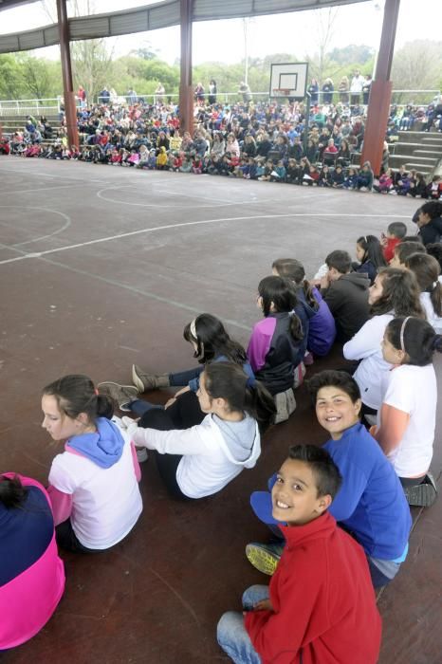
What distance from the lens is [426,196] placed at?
37.6 feet

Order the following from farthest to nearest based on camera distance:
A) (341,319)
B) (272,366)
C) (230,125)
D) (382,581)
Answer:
(230,125)
(341,319)
(272,366)
(382,581)

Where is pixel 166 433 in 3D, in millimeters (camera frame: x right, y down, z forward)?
(-242, 448, 2105)

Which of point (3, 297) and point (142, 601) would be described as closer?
point (142, 601)

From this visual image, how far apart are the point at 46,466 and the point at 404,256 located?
2.85 meters

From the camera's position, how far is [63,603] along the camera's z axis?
1790 mm

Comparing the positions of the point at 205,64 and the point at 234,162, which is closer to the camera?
the point at 234,162

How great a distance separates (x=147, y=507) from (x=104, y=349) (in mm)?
1762

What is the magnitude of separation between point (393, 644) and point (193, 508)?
0.98 m

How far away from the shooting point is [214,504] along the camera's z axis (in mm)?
2314

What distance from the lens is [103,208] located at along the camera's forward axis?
9102 mm

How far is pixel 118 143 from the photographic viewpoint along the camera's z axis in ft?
63.7

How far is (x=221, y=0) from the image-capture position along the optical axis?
15.2 meters

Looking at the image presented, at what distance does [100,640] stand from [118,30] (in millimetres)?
21019

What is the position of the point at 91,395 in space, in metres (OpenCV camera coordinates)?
(-0.50, 0.24, 1.84)

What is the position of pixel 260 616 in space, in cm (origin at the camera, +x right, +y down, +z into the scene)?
(12, 87, 146)

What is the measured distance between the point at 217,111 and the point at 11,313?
1958cm

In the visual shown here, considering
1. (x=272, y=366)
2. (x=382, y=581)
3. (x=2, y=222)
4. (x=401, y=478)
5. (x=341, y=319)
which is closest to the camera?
(x=382, y=581)

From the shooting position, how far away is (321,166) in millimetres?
14508

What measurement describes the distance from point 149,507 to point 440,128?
1639cm

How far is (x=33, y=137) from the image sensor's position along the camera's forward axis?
22594 millimetres

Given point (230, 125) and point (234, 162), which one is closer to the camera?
point (234, 162)

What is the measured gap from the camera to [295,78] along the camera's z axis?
16109 mm
